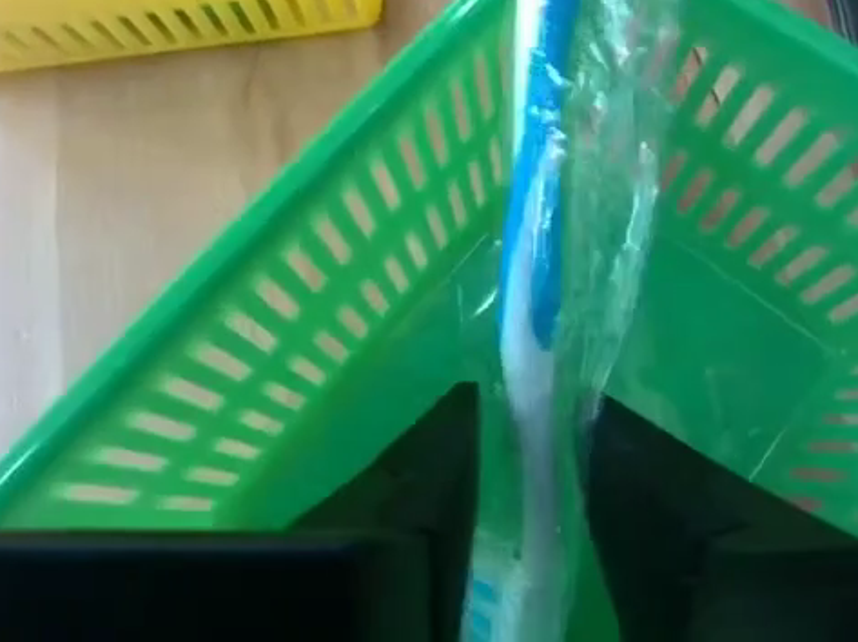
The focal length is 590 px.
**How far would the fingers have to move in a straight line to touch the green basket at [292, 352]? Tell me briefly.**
The green basket at [292, 352] sits 4.9 cm from the gripper's fingertips.

